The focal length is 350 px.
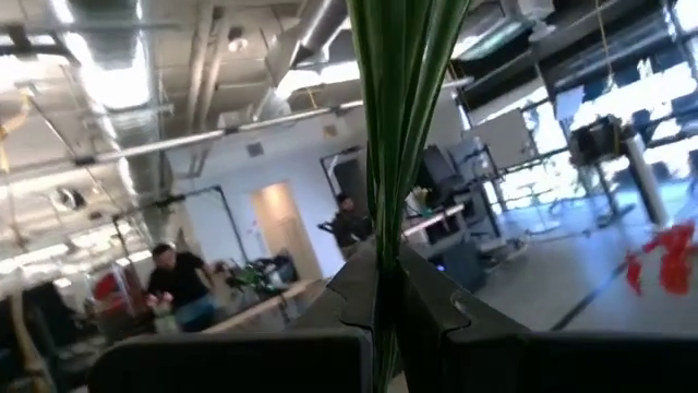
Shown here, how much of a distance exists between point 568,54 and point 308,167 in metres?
3.543

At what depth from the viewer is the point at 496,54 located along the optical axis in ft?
14.923

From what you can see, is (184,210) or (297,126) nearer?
(184,210)

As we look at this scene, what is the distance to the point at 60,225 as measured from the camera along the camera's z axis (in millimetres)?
3857

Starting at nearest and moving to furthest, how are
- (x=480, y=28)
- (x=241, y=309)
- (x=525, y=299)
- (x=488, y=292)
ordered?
1. (x=241, y=309)
2. (x=525, y=299)
3. (x=488, y=292)
4. (x=480, y=28)

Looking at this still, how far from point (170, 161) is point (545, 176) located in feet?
15.341

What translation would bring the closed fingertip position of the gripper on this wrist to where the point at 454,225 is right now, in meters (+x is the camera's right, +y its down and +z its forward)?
(1.108, 0.264, 3.779)

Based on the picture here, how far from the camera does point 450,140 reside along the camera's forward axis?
15.125ft

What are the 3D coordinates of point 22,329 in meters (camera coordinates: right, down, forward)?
(-2.371, 0.929, 2.511)

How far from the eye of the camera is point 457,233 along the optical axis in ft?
12.656

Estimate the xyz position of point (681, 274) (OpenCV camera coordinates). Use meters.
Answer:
(0.451, 0.103, 0.479)

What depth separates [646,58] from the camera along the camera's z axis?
11.980 ft

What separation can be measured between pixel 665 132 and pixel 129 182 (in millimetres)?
5952

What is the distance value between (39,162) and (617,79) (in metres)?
6.290

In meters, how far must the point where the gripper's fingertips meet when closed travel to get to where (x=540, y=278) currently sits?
3.885

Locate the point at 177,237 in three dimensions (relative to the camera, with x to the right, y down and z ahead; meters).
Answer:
(-2.156, 0.464, 4.317)

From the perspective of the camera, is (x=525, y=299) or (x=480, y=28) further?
(x=480, y=28)

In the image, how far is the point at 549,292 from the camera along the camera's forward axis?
3.103 meters

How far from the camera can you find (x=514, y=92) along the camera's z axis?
447.2 centimetres

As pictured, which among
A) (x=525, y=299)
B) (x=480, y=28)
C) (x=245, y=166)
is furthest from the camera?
(x=245, y=166)

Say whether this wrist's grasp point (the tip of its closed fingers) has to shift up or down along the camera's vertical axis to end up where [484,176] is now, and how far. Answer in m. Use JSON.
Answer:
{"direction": "up", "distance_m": 0.317}

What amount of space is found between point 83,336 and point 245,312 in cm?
132.7

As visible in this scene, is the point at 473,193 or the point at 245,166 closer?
the point at 473,193

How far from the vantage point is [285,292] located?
278.4 cm

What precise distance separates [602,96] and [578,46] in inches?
26.36

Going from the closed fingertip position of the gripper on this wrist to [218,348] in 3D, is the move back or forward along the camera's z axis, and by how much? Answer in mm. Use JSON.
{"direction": "back", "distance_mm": 74}

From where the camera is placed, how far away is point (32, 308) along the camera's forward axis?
2614mm
